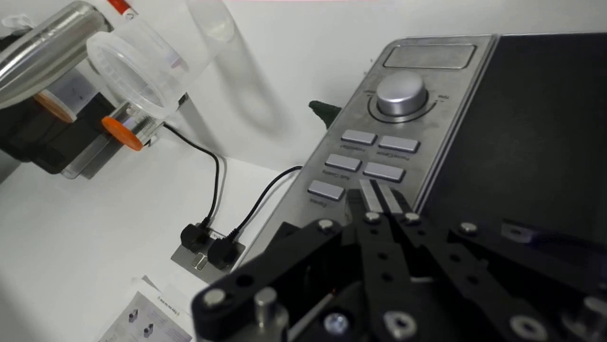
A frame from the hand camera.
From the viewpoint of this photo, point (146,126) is 0.570 meters away.
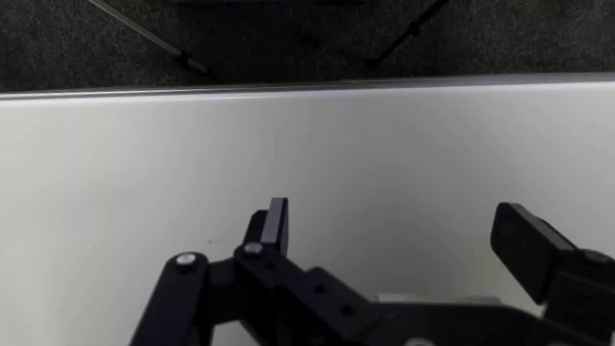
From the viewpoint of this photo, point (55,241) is 0.288 meters away.
